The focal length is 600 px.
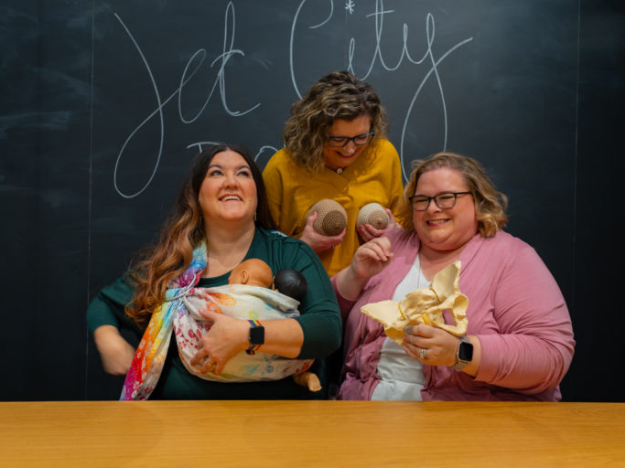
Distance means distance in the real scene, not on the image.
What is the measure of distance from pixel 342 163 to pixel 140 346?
116cm

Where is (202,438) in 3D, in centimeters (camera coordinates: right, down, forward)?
(-26, 48, 139)

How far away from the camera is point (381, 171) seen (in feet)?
8.88

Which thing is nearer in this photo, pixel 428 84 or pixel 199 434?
pixel 199 434

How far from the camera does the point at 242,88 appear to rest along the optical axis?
10.3 feet

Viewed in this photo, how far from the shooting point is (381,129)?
266cm

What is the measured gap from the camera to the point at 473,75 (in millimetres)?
3250

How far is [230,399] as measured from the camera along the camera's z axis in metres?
1.88

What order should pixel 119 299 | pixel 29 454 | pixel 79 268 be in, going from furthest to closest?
pixel 79 268
pixel 119 299
pixel 29 454

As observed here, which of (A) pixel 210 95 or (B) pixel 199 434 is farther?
(A) pixel 210 95

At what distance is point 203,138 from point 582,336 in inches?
91.5

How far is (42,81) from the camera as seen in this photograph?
304cm

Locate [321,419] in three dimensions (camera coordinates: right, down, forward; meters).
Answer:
(0.02, 0.48, 1.55)

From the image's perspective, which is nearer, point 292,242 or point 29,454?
point 29,454

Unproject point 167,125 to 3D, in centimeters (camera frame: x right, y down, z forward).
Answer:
(-75, -56, 311)

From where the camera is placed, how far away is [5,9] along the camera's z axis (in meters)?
3.02

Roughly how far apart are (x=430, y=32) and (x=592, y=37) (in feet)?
2.98

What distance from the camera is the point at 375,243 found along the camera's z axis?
2.25m

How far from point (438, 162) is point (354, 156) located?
16.5 inches

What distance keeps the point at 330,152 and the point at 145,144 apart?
1.08 metres

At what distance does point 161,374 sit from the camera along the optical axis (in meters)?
2.03

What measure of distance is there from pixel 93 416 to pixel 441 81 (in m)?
2.47

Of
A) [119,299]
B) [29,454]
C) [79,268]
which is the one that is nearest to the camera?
[29,454]
